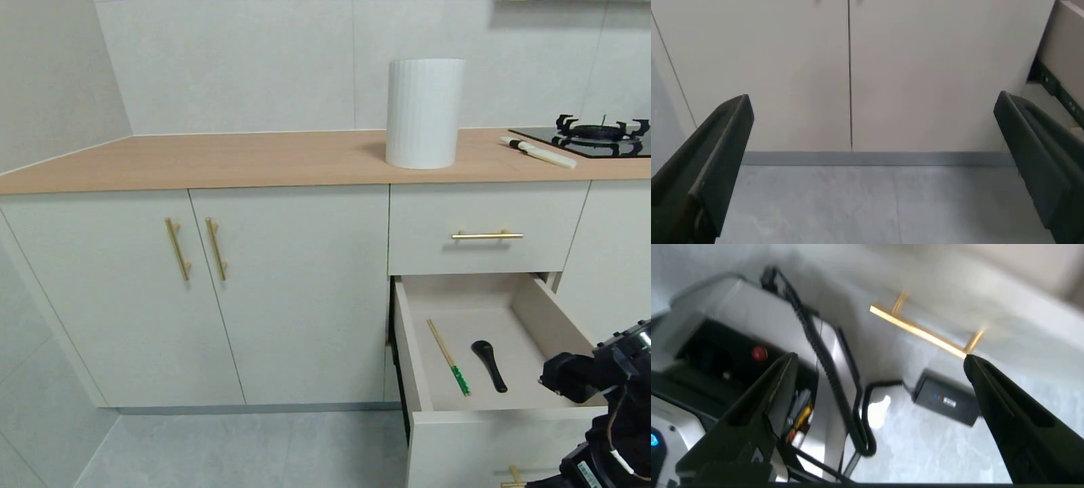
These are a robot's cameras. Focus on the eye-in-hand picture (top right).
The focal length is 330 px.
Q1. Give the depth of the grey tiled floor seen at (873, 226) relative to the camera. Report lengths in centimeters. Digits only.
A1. 86.5

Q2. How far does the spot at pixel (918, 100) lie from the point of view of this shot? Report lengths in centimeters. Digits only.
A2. 81.2

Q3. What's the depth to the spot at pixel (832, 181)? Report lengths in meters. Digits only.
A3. 0.977

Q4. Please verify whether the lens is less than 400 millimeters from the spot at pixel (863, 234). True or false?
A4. False.

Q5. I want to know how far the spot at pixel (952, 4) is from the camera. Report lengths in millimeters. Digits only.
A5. 655

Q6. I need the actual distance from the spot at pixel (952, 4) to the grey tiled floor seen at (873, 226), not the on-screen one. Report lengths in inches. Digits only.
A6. 22.6

